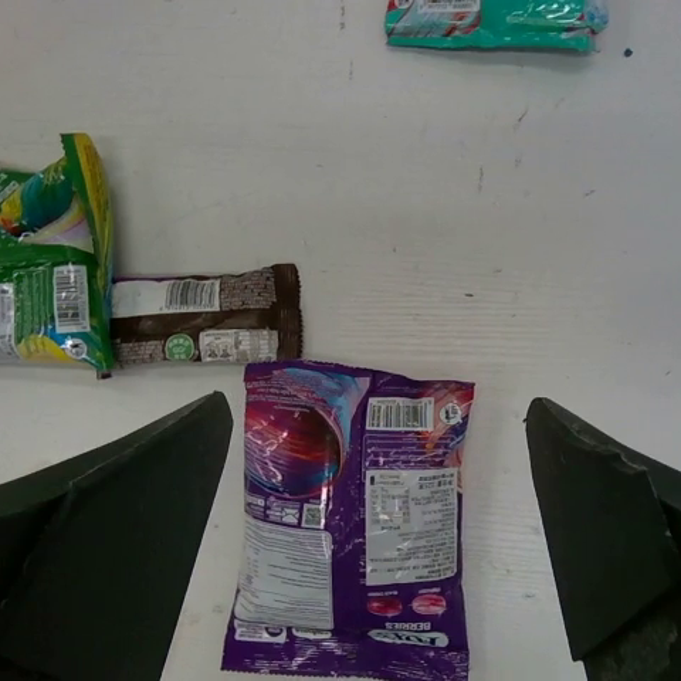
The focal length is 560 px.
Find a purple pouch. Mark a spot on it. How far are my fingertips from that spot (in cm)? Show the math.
Where the fingertips would meet: pixel (376, 410), depth ~ 14.9 cm
Purple pouch: pixel (351, 532), depth ~ 28.5 cm
Ahead = object depth - fingertip depth = 28.5 - 14.9 = 13.6 cm
Right of the fingertips ~ -1.9 cm
Down from the fingertips ~ 7.8 cm
Total distance = sqrt(ahead**2 + right**2 + down**2) = sqrt(13.6**2 + (-1.9)**2 + 7.8**2) = 15.8 cm
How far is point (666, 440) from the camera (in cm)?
31.2
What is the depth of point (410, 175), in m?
0.330
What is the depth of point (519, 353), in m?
0.320
